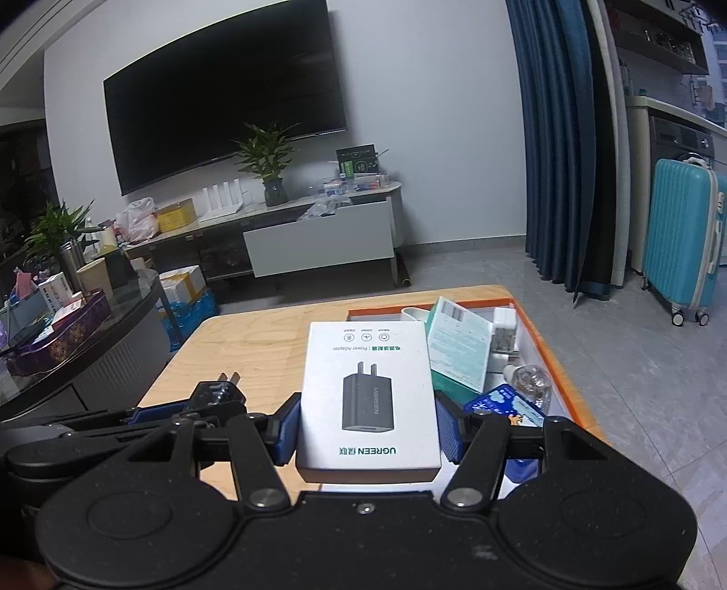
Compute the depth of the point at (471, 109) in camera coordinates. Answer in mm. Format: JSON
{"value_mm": 1366}
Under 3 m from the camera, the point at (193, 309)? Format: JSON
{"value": true}
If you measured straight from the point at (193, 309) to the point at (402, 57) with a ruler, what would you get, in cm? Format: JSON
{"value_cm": 152.0}
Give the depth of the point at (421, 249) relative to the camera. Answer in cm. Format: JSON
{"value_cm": 178.2}
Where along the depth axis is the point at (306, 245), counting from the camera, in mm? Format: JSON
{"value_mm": 1297}
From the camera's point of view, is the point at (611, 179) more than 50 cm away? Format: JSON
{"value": true}
